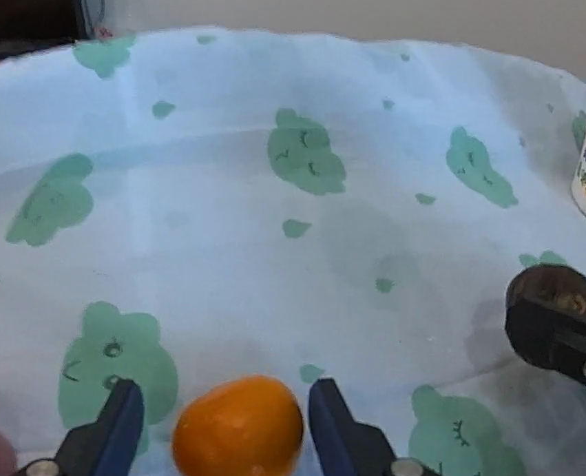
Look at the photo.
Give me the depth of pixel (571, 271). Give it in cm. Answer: Close to 13.3cm.
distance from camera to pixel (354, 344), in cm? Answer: Its depth is about 15.6cm.
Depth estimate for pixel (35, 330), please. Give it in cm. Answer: Close to 14.4cm.
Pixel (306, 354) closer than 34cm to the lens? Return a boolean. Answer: True
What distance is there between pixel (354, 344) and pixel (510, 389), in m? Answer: Roughly 0.068m in a straight line.
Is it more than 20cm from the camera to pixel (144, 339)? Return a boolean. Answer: False
